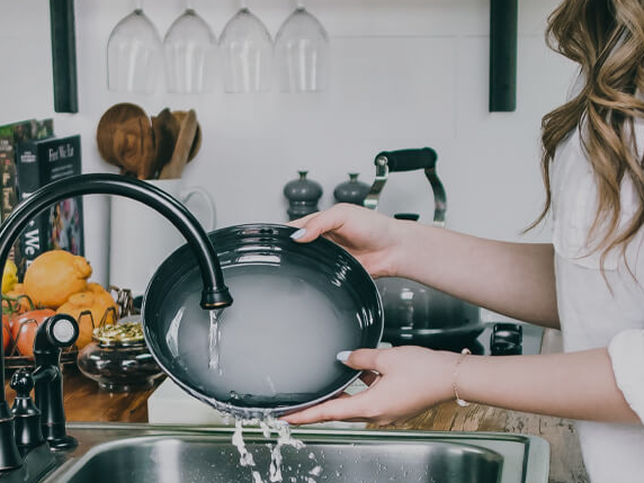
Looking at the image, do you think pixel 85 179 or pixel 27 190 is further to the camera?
pixel 27 190

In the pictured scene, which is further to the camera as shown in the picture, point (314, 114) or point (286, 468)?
point (314, 114)

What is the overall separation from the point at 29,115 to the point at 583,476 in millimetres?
1392

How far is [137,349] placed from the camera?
175 cm

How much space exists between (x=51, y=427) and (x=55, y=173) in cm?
81

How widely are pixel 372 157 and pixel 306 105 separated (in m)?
0.15

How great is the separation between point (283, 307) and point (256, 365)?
8 cm

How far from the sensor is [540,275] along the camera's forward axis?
1.50 metres

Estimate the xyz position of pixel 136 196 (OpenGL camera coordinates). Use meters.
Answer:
(-0.17, 0.04, -1.16)

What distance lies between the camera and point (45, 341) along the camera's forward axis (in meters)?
1.43

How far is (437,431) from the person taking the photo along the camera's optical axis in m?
1.52

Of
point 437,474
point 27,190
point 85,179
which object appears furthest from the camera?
point 27,190

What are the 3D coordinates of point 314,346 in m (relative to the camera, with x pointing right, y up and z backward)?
(-0.01, -0.11, -1.36)

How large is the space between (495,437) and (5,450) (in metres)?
0.58

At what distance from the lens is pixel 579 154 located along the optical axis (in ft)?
3.83

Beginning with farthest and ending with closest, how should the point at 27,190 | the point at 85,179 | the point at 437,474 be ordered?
the point at 27,190 > the point at 437,474 > the point at 85,179

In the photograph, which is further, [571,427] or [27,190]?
[27,190]

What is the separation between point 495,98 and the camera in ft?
7.40

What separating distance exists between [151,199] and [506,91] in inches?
47.5

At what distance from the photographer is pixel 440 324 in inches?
76.8

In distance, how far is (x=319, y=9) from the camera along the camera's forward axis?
231 centimetres

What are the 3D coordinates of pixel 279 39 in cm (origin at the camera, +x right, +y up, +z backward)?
(-7, 34, -219)

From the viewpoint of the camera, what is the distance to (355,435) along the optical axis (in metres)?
1.51
